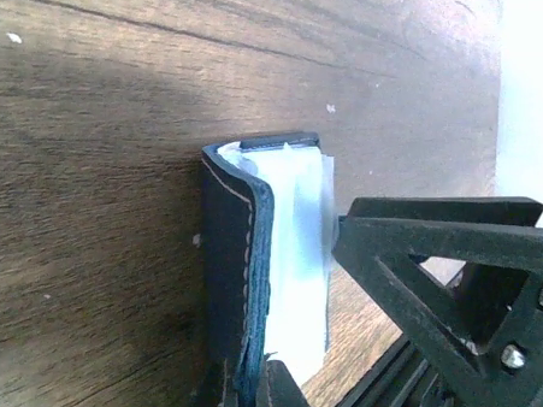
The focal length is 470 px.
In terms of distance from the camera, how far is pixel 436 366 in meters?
0.149

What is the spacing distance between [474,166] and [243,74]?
417mm

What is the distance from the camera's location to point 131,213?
0.425 ft

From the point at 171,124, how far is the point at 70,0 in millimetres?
43

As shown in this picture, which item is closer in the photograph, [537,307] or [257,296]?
[257,296]

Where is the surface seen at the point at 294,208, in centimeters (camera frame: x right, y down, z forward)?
(0.9, 0.2, 18.8)

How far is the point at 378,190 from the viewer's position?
28.7 cm

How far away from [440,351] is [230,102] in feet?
0.348

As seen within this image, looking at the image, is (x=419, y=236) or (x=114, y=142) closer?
(x=114, y=142)

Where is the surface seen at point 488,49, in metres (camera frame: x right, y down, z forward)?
(0.239, -0.170, 0.538)

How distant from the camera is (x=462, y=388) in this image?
14.5 centimetres

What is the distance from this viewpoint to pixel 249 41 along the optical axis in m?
0.171

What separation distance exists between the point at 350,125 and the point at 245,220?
16.1 cm

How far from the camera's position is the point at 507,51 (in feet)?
2.103

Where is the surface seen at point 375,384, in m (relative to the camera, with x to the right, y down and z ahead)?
(0.067, 0.118, 0.307)

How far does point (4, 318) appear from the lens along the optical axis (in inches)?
3.95

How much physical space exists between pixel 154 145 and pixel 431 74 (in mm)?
286

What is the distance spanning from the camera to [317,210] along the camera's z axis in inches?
7.98

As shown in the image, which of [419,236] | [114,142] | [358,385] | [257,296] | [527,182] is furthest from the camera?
[527,182]

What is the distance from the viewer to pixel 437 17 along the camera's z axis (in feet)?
1.208

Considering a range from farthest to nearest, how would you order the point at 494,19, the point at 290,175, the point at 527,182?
the point at 527,182 → the point at 494,19 → the point at 290,175

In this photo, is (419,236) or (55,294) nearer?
(55,294)

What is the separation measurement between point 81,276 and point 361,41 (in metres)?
0.196
